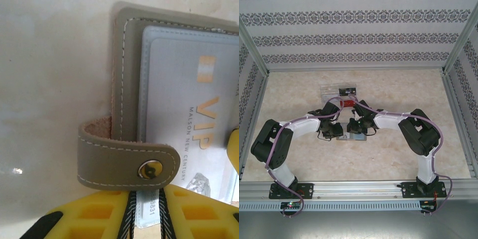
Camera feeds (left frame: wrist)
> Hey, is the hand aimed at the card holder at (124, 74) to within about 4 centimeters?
No.
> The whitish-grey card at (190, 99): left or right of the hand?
Should be right.
